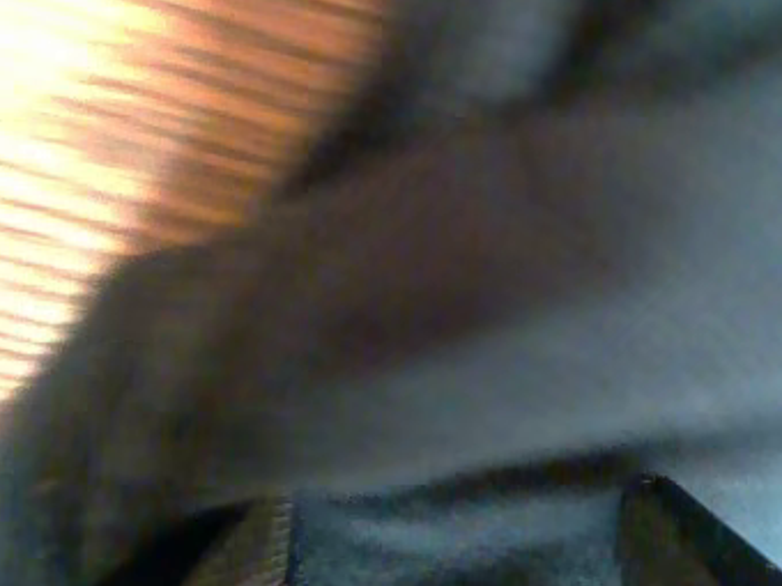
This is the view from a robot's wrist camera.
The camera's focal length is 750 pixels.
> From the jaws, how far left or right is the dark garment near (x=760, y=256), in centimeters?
Right: 3.8 centimeters.
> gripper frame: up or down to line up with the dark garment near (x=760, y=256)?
Up.
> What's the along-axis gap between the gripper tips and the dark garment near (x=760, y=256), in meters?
0.010 meters.
